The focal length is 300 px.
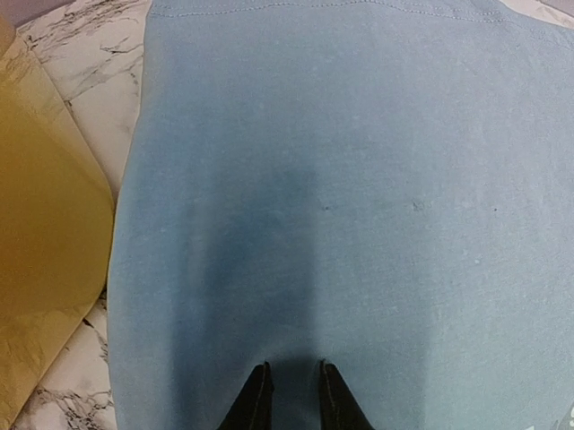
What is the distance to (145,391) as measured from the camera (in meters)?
0.096

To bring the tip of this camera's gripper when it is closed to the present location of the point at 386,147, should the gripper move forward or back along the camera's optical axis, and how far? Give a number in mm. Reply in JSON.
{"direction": "forward", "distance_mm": 20}

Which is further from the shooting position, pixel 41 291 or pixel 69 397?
pixel 69 397

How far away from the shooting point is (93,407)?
9.4 cm

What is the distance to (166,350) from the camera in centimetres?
9.9

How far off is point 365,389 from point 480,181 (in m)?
0.093

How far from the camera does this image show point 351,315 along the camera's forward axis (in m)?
0.100

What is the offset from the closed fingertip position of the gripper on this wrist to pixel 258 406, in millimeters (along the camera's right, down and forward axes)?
(-10, -5, -25)

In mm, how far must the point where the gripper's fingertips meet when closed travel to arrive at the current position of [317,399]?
13

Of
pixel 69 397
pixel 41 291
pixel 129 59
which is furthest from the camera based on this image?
pixel 129 59

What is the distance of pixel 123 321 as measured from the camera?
10.1 cm

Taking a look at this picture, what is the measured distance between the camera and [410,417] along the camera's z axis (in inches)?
3.59

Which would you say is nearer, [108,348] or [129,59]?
[108,348]

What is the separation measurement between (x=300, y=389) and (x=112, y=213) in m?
0.096

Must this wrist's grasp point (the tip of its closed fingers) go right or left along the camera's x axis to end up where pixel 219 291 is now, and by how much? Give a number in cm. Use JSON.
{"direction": "left", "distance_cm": 2.7}

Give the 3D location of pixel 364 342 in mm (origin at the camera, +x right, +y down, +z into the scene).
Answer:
(25, 42, 98)

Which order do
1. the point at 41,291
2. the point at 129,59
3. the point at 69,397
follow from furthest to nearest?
the point at 129,59 → the point at 69,397 → the point at 41,291

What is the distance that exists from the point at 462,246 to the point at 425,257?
1.7cm

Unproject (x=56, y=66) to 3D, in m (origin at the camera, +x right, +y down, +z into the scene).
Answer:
(-0.153, -0.100, 0.136)

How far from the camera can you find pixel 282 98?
4.69 inches

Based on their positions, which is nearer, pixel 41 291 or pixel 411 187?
pixel 41 291

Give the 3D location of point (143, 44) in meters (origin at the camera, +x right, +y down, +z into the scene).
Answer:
(-0.082, -0.097, 0.134)

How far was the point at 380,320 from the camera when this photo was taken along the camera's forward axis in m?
0.099

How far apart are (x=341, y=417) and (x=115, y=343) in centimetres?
9.1

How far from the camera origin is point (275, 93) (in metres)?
0.120

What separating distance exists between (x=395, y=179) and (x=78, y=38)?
21.1 centimetres

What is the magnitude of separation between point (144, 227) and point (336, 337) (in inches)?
3.19
